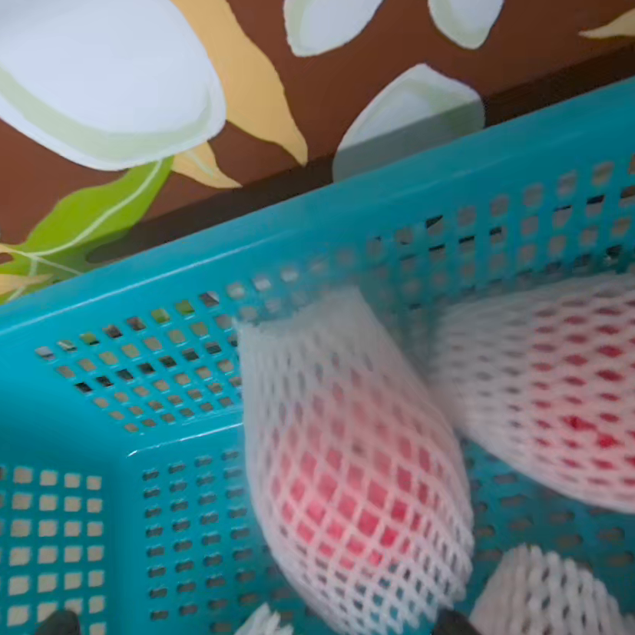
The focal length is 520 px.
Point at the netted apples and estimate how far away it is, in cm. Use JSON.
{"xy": [355, 491], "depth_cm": 17.1}
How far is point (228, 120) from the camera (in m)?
0.197
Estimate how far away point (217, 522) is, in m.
0.248
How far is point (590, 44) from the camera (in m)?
0.184
